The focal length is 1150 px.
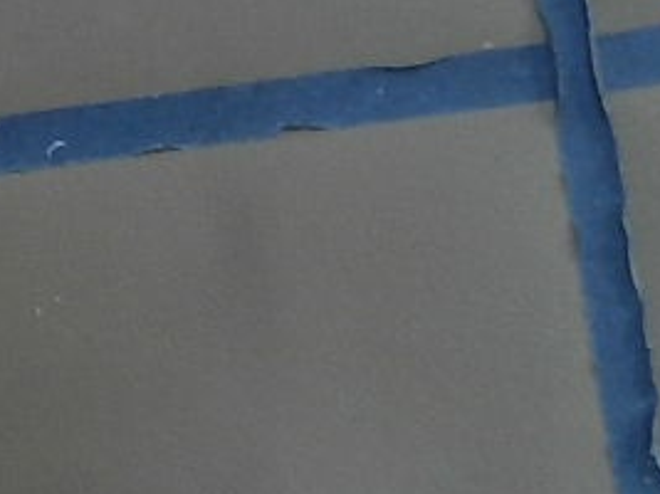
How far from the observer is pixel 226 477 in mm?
186

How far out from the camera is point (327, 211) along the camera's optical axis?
0.192m

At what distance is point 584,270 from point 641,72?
0.114 feet

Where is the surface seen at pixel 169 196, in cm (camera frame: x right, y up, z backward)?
(-2.7, 0.8, -18.9)

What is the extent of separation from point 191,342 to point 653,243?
0.078m

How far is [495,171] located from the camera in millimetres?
195

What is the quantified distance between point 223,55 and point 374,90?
0.026 metres

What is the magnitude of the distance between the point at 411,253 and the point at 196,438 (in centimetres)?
4.7

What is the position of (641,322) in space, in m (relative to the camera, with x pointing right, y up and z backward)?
(0.051, -0.012, -0.195)

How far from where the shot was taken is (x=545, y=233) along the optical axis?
195 mm

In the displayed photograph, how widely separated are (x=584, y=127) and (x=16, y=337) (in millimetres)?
101

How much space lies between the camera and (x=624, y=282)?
19.5cm

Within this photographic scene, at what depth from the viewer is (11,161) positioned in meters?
0.188

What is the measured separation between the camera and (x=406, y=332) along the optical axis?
19.1 cm

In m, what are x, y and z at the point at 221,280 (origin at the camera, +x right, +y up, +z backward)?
(-0.018, -0.006, -0.189)

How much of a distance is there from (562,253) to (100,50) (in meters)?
0.084

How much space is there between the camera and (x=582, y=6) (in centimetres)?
19.9

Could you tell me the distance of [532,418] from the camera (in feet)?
0.630
